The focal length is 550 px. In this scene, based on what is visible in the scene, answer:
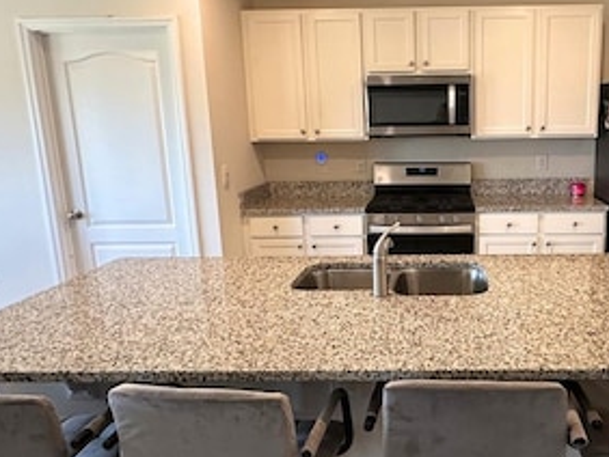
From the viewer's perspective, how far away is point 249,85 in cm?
404

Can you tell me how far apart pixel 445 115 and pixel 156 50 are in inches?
71.9

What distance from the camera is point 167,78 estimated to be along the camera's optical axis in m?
3.60

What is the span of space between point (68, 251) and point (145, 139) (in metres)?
0.87

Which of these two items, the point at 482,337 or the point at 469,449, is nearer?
the point at 469,449

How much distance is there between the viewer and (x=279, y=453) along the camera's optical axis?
125cm

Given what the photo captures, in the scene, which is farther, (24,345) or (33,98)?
(33,98)

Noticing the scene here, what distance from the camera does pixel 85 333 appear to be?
1.75 m

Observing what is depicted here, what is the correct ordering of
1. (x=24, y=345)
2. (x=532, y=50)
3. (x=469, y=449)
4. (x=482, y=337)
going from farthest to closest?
(x=532, y=50) > (x=24, y=345) > (x=482, y=337) > (x=469, y=449)

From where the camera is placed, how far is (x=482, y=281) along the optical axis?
201 cm

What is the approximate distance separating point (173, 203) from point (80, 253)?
0.71m

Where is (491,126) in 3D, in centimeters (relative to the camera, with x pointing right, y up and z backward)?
(133, 72, -367)

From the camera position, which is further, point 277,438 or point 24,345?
point 24,345

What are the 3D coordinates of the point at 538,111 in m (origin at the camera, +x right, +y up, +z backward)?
(1.65, 0.83, -3.58)

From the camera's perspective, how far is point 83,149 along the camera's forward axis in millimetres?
3823

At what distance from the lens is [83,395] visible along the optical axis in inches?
75.1

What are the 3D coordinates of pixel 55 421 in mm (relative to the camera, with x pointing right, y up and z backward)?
(-534, -443, -1431)

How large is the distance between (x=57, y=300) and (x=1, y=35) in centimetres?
226

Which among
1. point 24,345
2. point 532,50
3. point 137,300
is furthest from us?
point 532,50

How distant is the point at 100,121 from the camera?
12.3 feet

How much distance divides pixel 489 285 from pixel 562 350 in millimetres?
590

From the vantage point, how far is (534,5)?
3.60 m

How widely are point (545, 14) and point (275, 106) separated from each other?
77.5 inches
